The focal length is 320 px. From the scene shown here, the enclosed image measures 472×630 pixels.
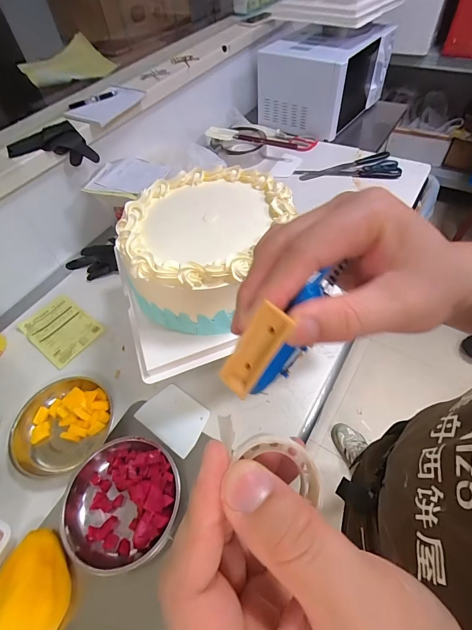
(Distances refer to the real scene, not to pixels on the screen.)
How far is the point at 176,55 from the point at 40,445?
3.768 feet

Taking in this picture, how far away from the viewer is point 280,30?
1088mm

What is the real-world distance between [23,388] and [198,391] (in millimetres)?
392

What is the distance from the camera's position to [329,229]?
15.3 cm

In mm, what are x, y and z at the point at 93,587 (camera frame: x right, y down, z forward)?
(-220, 422, 498)

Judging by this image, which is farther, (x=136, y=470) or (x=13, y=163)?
(x=13, y=163)

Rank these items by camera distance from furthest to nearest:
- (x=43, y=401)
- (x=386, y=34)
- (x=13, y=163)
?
1. (x=386, y=34)
2. (x=13, y=163)
3. (x=43, y=401)

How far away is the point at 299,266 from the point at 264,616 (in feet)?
0.442

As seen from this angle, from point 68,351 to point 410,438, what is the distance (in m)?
0.682

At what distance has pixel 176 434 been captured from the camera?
600 millimetres

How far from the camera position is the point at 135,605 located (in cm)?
50.3

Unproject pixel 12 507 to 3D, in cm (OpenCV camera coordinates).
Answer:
(-38.4, 33.1, 55.3)

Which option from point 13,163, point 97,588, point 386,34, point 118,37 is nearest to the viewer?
point 97,588

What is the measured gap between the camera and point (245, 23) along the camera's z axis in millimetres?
1138

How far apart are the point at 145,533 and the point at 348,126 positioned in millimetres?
1345

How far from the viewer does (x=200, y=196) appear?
1.891 ft

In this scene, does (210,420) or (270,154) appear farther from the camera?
(270,154)

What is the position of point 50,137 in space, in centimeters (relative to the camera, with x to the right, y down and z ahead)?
(-45.4, -43.5, 79.0)

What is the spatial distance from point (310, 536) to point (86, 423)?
61.4cm

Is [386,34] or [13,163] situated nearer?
[13,163]

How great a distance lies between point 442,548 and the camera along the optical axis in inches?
9.81

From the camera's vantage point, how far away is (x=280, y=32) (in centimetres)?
108.9

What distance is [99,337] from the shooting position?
74.1cm
